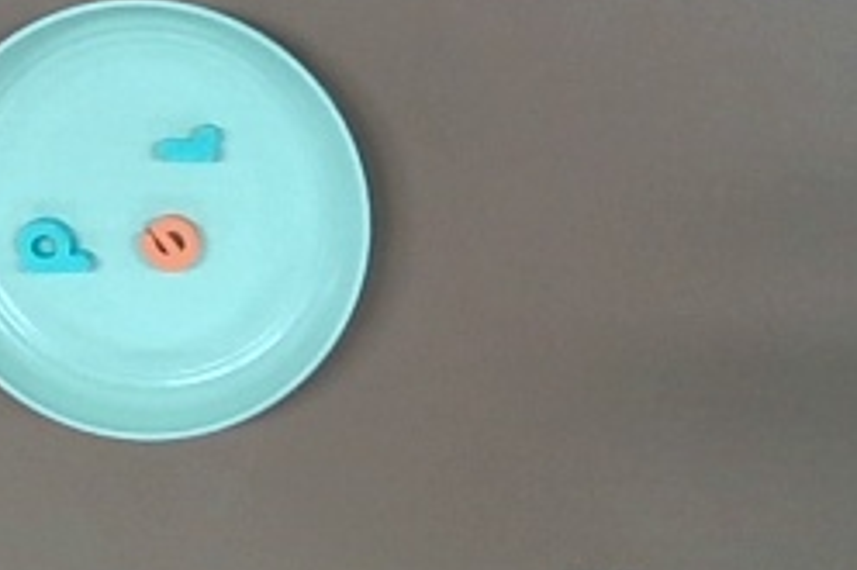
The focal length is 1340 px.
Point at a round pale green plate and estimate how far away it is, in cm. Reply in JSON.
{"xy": [81, 122], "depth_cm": 59.4}
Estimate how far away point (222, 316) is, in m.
0.608
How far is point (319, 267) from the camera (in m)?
0.594
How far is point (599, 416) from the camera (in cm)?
61.0
